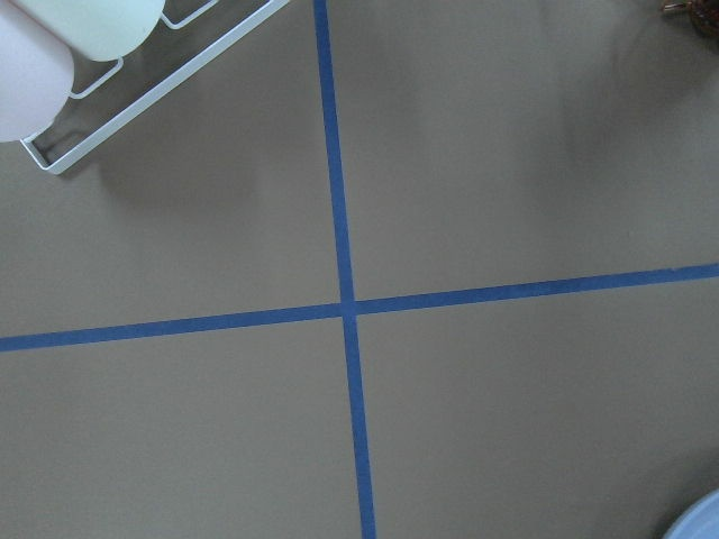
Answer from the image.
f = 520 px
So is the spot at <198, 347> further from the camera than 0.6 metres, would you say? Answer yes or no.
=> no
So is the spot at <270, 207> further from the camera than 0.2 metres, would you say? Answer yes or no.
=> yes
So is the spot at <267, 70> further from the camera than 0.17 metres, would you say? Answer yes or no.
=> yes
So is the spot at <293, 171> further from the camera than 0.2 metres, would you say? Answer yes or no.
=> yes
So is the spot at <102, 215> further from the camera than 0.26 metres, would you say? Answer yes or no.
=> yes
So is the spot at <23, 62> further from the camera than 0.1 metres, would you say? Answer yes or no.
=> yes
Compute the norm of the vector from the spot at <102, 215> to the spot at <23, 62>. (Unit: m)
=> 0.125 metres
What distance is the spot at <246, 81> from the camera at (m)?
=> 0.385 metres
